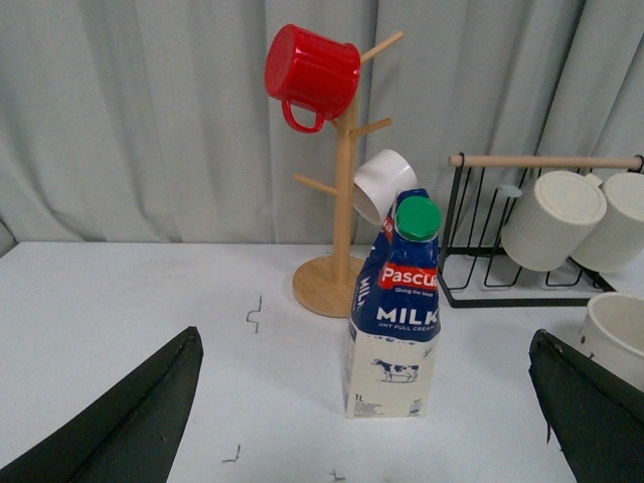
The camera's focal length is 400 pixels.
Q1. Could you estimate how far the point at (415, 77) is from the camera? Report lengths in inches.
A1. Depth: 19 inches.

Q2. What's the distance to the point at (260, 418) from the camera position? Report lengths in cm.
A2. 37 centimeters.

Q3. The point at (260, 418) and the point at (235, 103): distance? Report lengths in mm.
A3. I'd say 364 millimeters.

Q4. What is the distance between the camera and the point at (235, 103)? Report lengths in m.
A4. The point at (235, 103) sits about 0.50 meters away.

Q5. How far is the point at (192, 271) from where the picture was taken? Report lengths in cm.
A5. Roughly 57 centimeters from the viewpoint.

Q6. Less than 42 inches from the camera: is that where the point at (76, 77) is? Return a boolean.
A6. true

